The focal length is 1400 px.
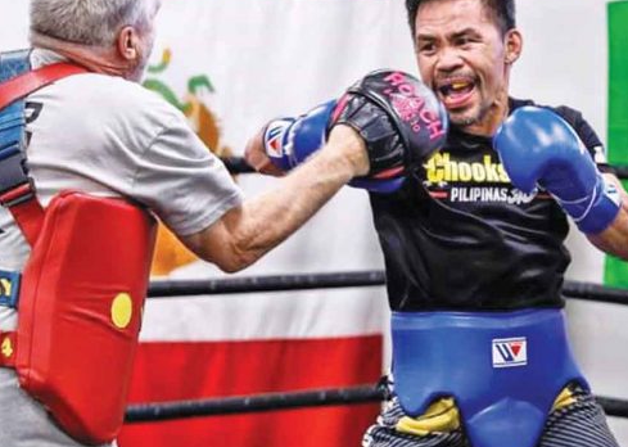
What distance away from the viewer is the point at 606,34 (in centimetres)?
351

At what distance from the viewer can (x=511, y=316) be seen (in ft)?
8.22

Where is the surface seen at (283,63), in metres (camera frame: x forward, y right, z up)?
(3.65, -0.08, 0.42)

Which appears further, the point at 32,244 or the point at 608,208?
the point at 608,208

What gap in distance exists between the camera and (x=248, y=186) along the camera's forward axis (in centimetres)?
359

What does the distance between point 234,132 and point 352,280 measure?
48 cm

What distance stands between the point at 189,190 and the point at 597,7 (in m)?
1.99

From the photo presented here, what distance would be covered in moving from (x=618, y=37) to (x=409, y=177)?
3.85ft

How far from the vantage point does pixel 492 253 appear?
250cm

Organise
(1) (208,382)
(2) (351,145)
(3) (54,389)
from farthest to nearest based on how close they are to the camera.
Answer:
(1) (208,382) > (2) (351,145) > (3) (54,389)

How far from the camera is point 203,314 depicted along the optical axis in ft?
11.6

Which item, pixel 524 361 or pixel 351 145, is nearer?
pixel 351 145

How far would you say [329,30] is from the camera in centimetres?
371

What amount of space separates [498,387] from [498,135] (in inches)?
17.3

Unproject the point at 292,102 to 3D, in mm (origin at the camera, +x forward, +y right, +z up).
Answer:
(3660, -57, 317)

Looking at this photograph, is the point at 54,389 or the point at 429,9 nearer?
the point at 54,389

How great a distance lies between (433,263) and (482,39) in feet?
1.44

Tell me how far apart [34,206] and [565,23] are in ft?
7.18

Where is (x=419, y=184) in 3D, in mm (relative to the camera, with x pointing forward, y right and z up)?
(2534, 189, 71)

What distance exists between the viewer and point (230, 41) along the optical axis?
3.57 m

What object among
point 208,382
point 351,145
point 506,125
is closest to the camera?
point 351,145

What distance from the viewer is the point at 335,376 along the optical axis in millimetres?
3769

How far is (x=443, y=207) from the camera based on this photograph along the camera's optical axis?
99.2 inches
